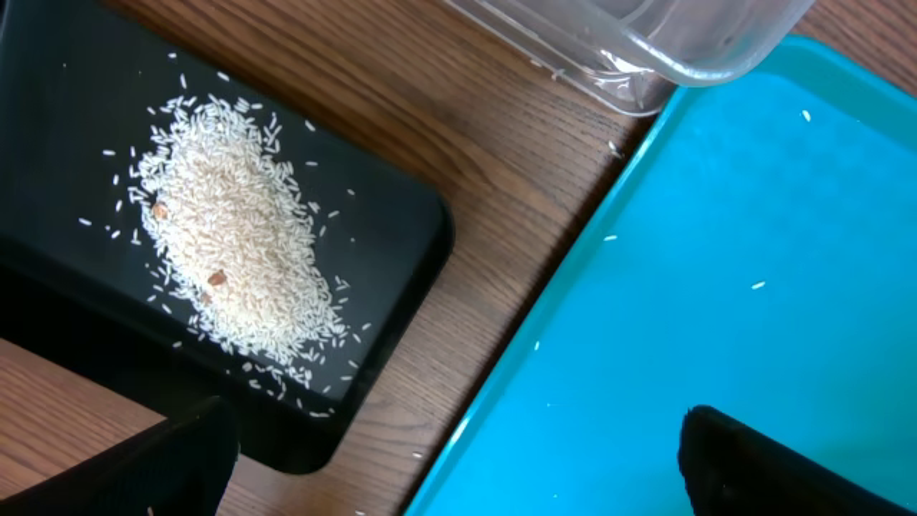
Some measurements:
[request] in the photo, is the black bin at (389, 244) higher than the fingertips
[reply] Yes
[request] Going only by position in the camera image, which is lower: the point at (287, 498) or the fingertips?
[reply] The point at (287, 498)
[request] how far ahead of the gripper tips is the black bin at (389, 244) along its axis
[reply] About 16.8 centimetres
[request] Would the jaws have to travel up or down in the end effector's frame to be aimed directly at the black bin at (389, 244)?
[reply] Down
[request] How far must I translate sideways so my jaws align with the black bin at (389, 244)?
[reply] Left 4.0 centimetres
